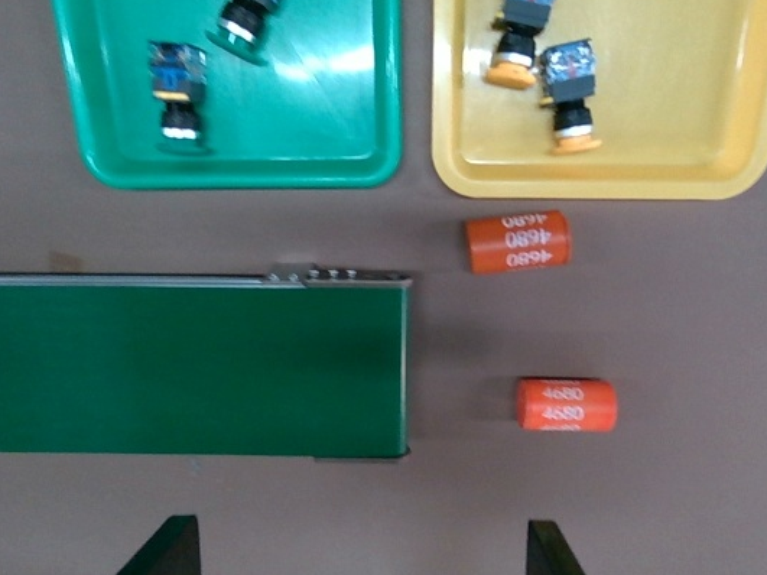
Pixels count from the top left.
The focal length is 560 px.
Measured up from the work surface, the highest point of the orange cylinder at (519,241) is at 37 millimetres.
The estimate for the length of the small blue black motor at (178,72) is 68 millimetres.
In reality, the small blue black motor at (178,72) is 39 millimetres wide.
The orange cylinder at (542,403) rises 43 millimetres from the work surface.
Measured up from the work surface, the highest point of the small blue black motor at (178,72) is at 36 millimetres.
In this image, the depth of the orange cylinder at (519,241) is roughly 448 millimetres.
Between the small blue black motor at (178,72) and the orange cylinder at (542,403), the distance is 396 millimetres.
